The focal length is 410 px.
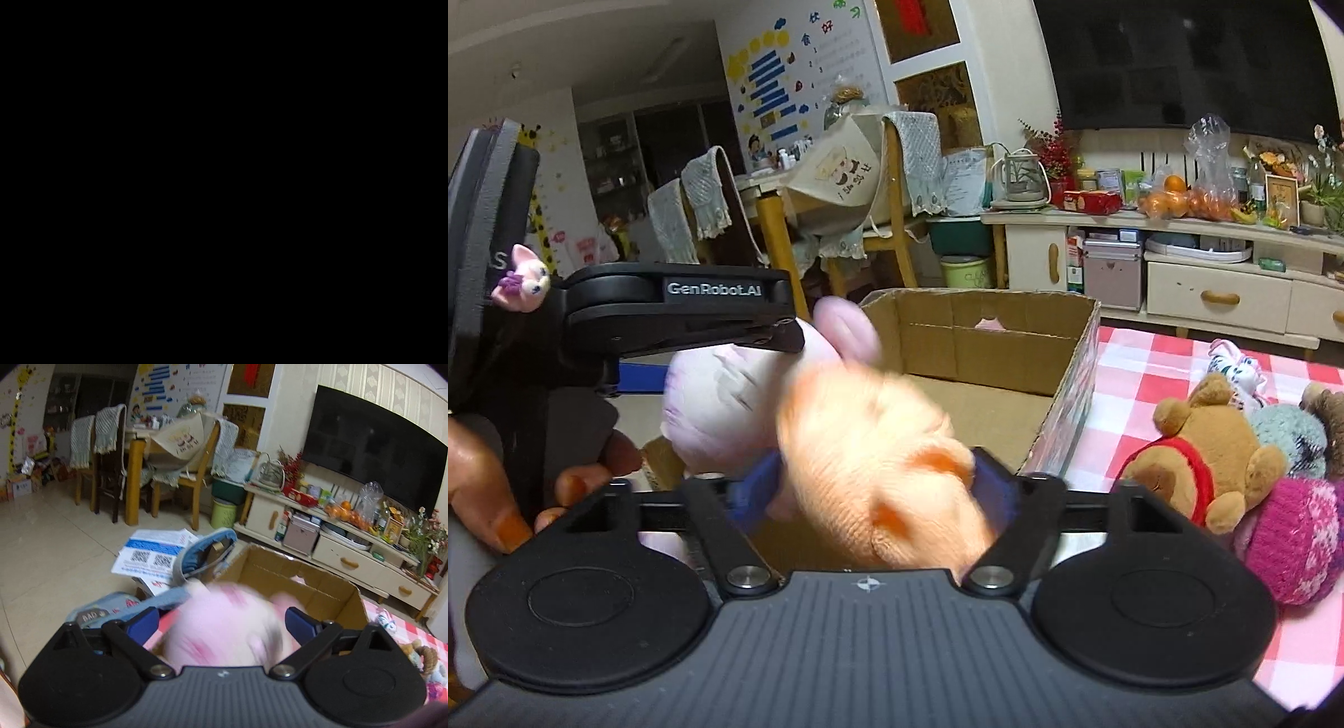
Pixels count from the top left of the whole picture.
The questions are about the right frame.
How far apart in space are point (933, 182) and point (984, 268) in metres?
0.408

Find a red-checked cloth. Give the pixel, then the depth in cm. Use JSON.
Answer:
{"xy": [1160, 371], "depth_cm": 34.4}

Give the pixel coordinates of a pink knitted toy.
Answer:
(1294,538)

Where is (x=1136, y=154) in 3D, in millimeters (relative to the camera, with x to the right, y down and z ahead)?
(953, -733, 1180)

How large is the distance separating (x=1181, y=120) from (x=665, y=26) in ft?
10.971

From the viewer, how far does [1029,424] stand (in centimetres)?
32.6

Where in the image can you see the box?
(986, 348)

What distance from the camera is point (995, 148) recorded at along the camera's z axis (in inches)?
59.98

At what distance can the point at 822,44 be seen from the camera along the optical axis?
1.934 metres

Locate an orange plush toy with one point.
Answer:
(886, 465)

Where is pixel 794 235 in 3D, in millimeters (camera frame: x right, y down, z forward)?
(-343, -532, 1795)

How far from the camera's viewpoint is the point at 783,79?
2283mm

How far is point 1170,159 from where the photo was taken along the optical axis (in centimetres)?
109.5

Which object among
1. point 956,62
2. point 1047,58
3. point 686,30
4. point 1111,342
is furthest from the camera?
point 686,30

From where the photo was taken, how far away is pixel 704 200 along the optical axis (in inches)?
66.03

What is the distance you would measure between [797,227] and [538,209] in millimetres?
2538

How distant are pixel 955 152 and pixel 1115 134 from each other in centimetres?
70.3

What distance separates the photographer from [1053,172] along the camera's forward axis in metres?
1.383

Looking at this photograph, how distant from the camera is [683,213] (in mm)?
1819

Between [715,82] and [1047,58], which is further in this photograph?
[715,82]

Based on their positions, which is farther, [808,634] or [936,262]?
[936,262]
